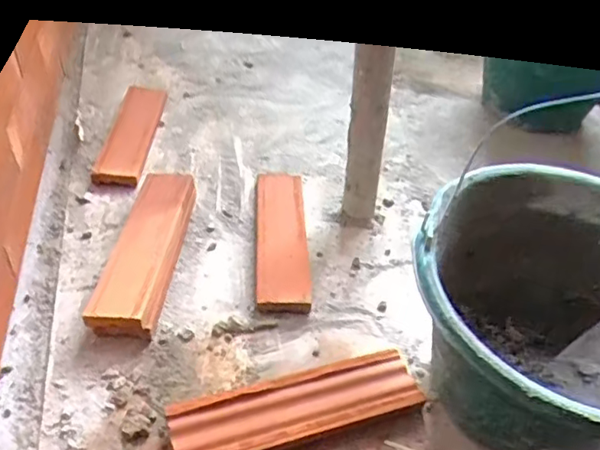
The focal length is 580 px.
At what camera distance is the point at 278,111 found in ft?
2.99

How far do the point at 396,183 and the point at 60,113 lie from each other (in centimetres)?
50.5

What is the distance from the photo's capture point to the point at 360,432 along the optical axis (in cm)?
51.9

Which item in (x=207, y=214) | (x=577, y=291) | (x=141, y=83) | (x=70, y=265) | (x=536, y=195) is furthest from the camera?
(x=141, y=83)

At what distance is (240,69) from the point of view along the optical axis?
3.190 feet

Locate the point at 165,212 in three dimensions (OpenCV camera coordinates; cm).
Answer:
(-15.5, -1.5, 67.3)

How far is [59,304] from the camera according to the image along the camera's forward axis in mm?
617

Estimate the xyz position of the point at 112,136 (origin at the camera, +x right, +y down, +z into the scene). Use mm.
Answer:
(-260, -122, 805)

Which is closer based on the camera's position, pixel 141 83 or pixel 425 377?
pixel 425 377

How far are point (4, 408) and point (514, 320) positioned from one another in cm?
50.0

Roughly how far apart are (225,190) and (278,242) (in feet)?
0.47

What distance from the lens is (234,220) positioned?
0.72m

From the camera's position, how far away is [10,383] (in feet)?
1.82

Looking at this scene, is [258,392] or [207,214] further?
[207,214]

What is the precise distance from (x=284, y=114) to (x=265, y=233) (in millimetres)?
296

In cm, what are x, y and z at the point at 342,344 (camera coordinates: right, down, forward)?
(4.3, 12.1, 59.3)

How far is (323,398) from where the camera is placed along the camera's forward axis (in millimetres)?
523

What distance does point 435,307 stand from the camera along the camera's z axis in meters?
0.42

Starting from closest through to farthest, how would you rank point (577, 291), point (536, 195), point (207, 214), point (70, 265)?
1. point (536, 195)
2. point (577, 291)
3. point (70, 265)
4. point (207, 214)

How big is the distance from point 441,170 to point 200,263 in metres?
0.35

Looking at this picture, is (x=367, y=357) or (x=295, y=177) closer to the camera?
(x=367, y=357)

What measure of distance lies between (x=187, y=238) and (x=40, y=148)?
0.841 feet

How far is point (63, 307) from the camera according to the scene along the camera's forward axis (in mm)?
614
